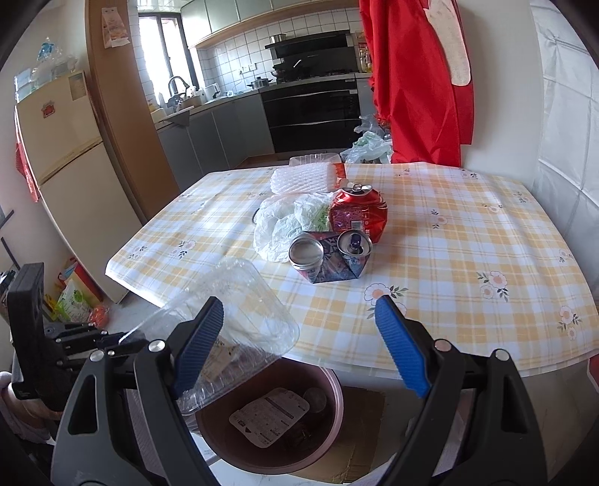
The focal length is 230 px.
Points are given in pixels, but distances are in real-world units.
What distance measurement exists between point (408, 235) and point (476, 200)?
0.805 ft

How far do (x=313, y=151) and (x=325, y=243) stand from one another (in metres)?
2.00

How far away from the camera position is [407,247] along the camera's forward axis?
0.37 m

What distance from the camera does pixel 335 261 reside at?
1.102 ft

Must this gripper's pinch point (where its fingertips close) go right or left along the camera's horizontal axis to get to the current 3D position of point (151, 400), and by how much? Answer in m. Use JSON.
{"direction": "left", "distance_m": 0.047}

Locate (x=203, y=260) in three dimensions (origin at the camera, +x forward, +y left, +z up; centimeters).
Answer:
(44.6, 19.9, -4.3)

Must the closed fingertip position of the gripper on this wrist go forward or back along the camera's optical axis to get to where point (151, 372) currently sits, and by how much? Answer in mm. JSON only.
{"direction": "back", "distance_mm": 71}

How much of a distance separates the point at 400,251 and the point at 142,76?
2520mm

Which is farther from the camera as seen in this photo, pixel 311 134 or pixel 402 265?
pixel 311 134

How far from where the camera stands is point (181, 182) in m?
1.52

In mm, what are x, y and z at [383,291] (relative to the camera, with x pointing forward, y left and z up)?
(314, -121, -75)

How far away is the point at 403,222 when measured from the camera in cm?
42.1

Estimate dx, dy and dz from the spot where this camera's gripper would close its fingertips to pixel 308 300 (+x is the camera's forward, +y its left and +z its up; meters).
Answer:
(0.199, -0.011, -0.052)

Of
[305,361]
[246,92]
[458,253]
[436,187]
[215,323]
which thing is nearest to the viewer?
[215,323]

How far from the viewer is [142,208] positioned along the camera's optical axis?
1.18m

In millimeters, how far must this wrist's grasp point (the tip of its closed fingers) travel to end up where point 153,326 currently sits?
164

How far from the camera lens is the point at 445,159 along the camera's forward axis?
0.55m

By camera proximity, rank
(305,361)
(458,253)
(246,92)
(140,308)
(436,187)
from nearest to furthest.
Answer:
(305,361), (458,253), (436,187), (140,308), (246,92)

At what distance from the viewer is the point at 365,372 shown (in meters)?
0.23

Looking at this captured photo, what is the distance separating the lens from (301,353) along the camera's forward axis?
10.39 inches

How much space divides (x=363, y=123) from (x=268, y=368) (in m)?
1.60

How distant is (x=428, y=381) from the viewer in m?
0.06

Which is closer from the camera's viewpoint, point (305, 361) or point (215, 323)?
point (215, 323)

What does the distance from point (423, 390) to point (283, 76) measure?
243.8 centimetres

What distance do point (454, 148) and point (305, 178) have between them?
458mm

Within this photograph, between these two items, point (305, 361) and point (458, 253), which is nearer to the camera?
point (305, 361)

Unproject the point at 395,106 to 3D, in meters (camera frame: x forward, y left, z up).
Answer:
(0.512, -0.261, 0.362)
